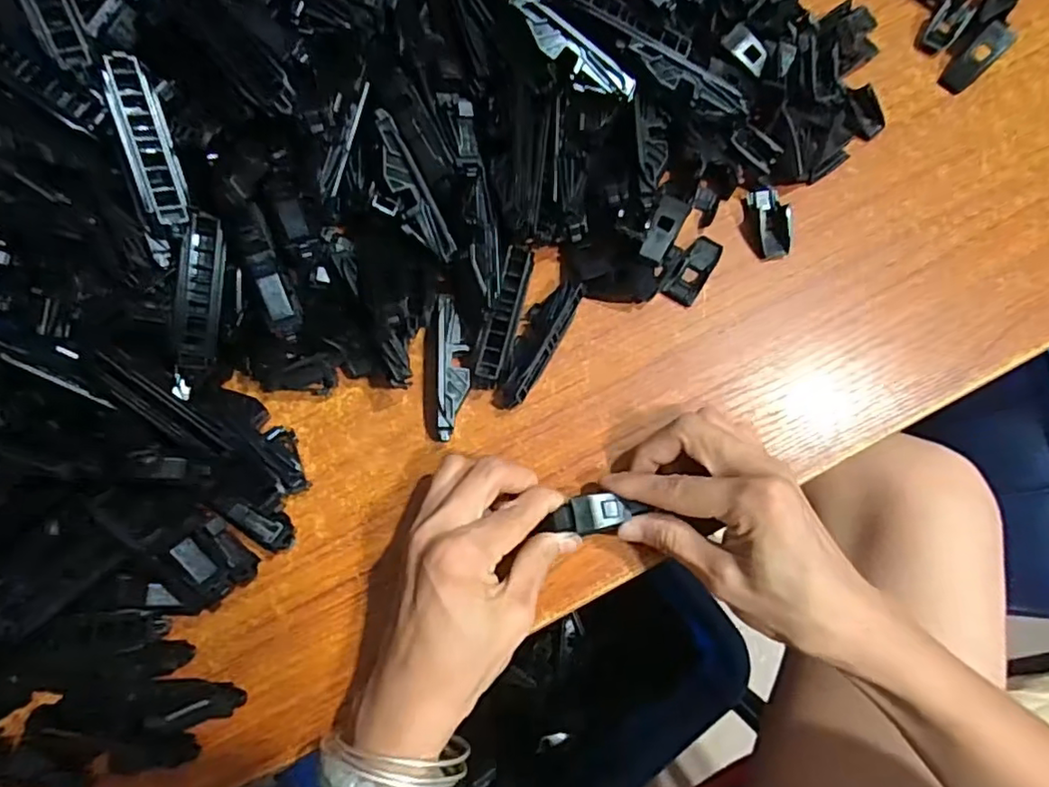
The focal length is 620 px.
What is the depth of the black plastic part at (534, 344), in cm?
33.4
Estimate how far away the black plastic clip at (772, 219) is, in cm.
35.1
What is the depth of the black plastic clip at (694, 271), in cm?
34.9
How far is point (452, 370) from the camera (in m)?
0.322
